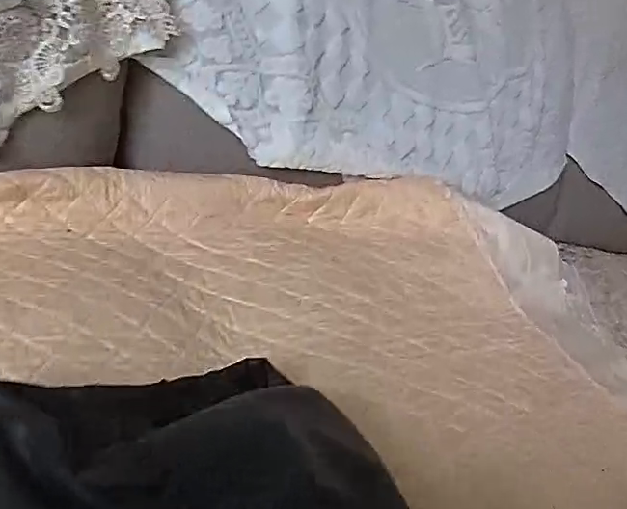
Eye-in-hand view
distance camera the spot at pixel column 273, row 107
approx. 564 mm
which one is more distant the spot at pixel column 485, row 18 or the spot at pixel column 206, row 293
the spot at pixel column 485, row 18
Depth reading at the spot at pixel column 578, row 327?
approx. 633 mm
Check if the spot at pixel column 441, row 460 is closer to camera than the spot at pixel column 469, row 96.
yes
Where along the depth axis is the spot at pixel column 198, row 295, counting from the camera?
approx. 445 mm
If I drew a straight line from the spot at pixel column 578, row 327 to the spot at pixel column 485, row 18, how long would it be?
approx. 389 mm
